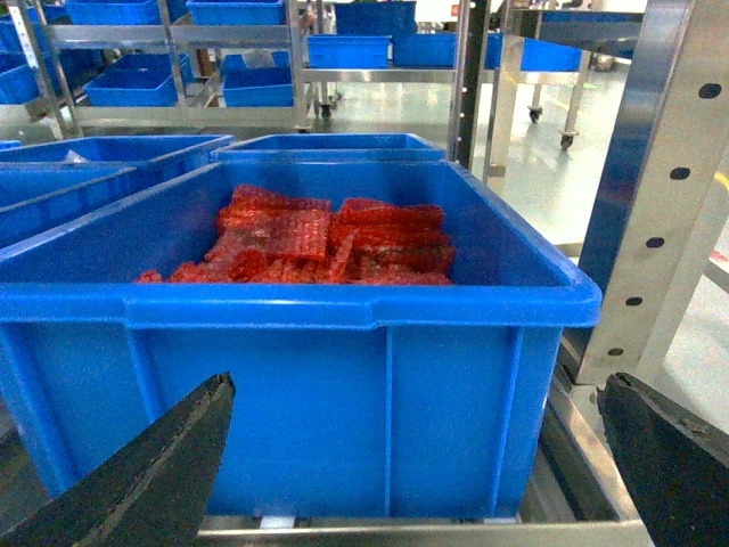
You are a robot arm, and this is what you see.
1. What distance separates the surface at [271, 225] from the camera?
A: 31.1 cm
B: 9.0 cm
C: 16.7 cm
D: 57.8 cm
D
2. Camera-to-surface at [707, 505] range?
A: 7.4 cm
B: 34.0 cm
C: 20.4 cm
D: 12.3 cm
A
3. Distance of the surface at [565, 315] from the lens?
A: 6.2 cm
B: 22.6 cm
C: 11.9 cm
B
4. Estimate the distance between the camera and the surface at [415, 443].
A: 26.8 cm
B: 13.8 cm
A
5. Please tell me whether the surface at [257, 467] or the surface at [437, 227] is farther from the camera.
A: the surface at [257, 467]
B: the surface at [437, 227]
B
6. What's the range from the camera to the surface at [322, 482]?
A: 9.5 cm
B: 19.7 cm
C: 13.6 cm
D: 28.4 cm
D
